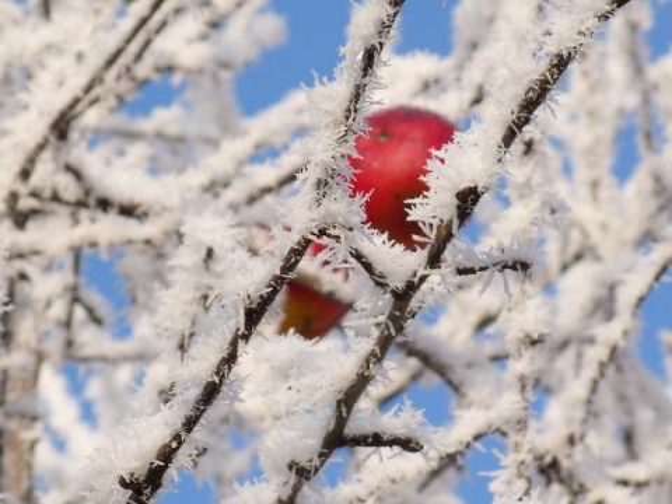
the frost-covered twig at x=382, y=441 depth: 21 inches.
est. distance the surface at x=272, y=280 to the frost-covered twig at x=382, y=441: 4 inches.
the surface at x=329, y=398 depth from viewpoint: 21 inches.
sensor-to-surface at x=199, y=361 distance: 19 inches.
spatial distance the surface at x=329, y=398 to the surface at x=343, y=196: 4 inches.
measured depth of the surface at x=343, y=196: 19 inches.
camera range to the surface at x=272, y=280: 19 inches.
